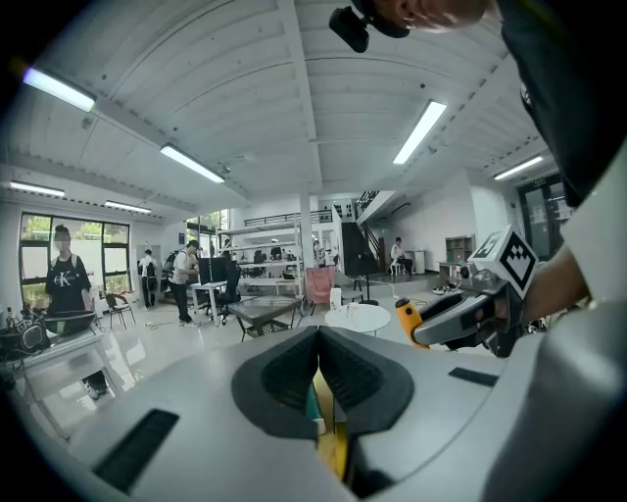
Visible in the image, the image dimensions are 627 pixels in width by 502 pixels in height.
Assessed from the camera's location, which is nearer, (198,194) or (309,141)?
(309,141)

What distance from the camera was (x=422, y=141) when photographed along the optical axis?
180.6 cm

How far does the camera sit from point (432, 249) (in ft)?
12.71

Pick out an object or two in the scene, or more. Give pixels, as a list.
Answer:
- container (335, 452)

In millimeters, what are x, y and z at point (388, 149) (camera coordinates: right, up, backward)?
(1265, 1822, -2151)

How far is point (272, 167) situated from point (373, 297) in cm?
359.5

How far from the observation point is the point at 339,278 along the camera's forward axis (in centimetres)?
275.9

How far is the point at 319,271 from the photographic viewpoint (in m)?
3.26

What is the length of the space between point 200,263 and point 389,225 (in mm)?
6841

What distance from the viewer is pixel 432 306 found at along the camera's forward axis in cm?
20.2

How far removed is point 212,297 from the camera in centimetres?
224.5

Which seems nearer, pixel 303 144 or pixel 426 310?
pixel 426 310

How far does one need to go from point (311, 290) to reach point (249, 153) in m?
2.77

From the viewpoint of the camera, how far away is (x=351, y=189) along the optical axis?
134.91 inches

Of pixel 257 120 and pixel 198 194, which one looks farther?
pixel 198 194

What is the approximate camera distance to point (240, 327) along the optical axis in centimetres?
227.0

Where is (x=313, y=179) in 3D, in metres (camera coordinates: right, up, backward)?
(-0.081, 1.713, -3.266)

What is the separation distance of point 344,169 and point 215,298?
375.0cm
